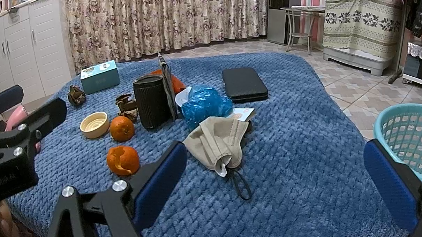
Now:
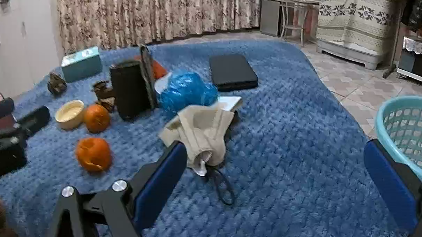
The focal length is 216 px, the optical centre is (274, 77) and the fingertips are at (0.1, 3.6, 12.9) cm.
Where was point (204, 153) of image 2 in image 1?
[225, 157]
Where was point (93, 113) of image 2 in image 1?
[119, 124]
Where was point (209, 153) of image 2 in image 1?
[229, 157]
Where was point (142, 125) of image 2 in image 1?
[165, 135]
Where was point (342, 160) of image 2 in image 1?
[342, 162]
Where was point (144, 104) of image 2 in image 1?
[166, 115]
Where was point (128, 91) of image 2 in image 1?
[151, 103]
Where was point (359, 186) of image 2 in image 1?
[357, 183]
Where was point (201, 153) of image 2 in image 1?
[222, 157]
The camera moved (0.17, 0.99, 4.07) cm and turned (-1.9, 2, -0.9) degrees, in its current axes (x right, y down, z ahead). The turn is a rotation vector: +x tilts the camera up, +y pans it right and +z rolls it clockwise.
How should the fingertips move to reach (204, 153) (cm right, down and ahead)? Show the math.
Same point in image 1: (225, 157)
Lens distortion: too large to triangulate
Estimated depth: about 19.6 cm
Right of the camera: about -6.9 cm
Down from the camera: about 7.5 cm
From the fingertips = (right, down, depth) - fingertips = (-6.9, 7.5, 19.6) - (0.1, 3.6, 12.9) = (-7.0, 3.9, 6.7) cm
If I closed now, would that point be between the fingertips? no
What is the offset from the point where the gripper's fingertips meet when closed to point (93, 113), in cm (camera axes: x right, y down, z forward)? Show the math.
Same point in image 1: (119, 124)
Lens distortion: too large to triangulate
Estimated depth: about 21.9 cm
Right of the camera: about -25.3 cm
Down from the camera: about 5.0 cm
From the fingertips = (right, down, depth) - fingertips = (-25.3, 5.0, 21.9) - (0.1, 3.6, 12.9) = (-25.4, 1.4, 9.0) cm
If I closed now, would that point be between the fingertips? no
